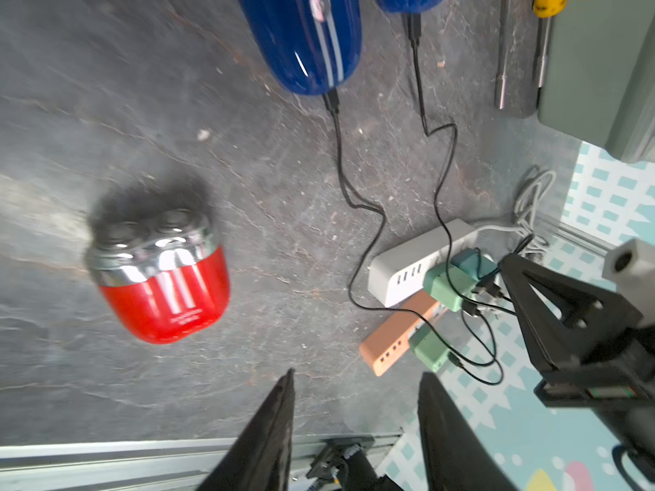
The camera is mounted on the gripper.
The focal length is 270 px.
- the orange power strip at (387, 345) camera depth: 35.9 centimetres
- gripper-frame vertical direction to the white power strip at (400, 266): down
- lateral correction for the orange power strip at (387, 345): right
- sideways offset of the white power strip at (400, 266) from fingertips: right by 4.9 centimetres
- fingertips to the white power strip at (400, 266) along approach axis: 17.9 centimetres
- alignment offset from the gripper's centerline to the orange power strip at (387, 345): right by 4.4 centimetres; down by 19.0 centimetres
